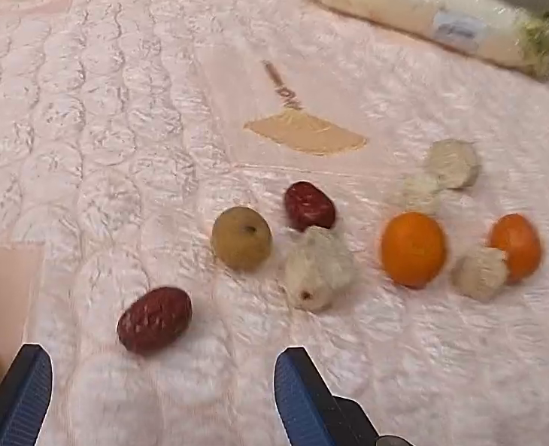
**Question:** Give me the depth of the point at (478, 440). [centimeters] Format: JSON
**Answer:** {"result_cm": 16.3}

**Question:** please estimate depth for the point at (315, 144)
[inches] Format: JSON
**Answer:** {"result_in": 10.4}

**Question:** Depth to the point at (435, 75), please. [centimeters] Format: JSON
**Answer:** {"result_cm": 38.2}

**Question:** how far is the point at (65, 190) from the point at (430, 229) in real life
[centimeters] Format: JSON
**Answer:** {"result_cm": 16.5}

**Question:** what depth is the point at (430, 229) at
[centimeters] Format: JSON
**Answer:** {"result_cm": 19.8}

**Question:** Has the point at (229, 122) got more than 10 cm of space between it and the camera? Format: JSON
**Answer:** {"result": true}

